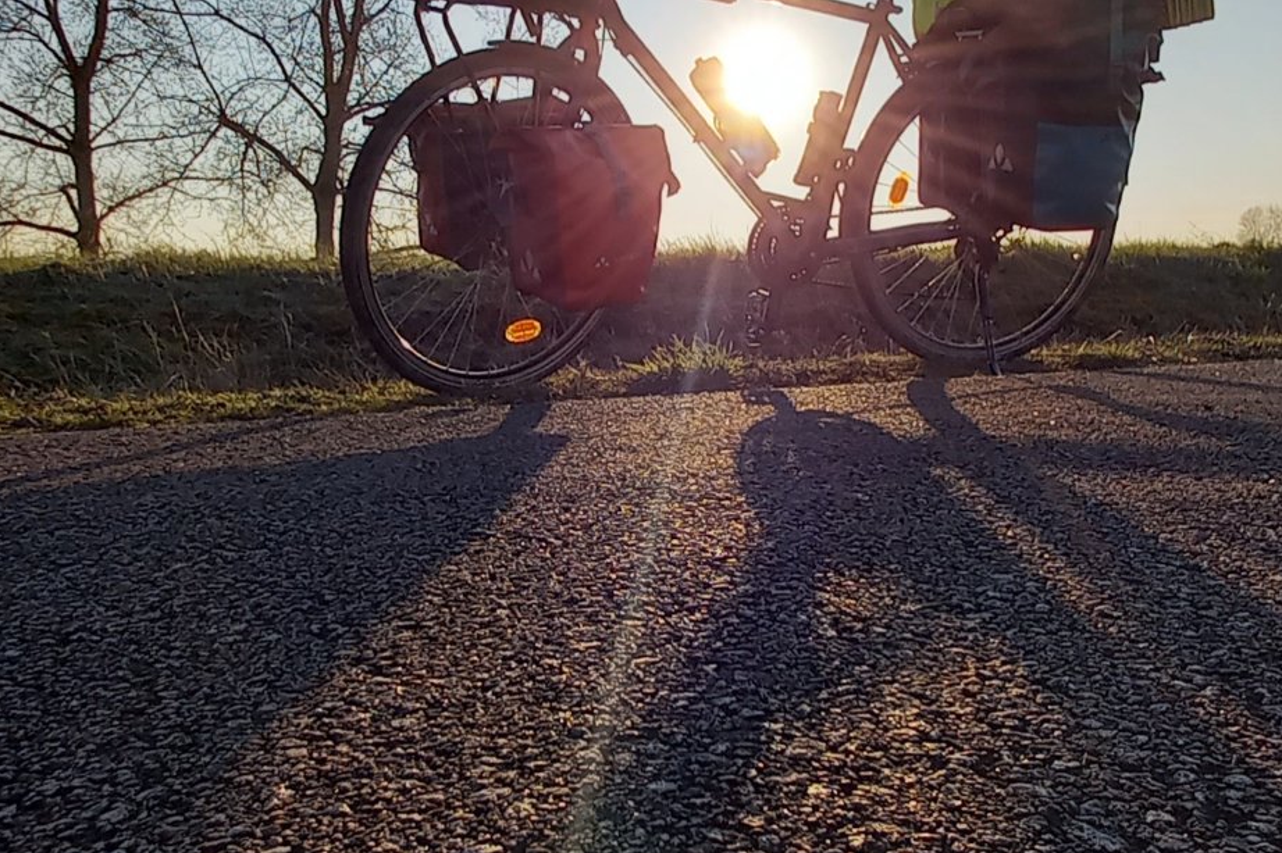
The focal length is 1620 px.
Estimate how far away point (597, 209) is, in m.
3.04
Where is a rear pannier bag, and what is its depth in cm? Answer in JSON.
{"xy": [1040, 93], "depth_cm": 328.9}
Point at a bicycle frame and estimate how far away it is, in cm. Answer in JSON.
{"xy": [848, 107], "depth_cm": 352.5}
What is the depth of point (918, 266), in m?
3.61
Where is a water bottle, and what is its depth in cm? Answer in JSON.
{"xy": [733, 118], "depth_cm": 342.8}
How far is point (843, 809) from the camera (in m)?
1.46
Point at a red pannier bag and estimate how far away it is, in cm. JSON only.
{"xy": [584, 211], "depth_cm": 303.2}
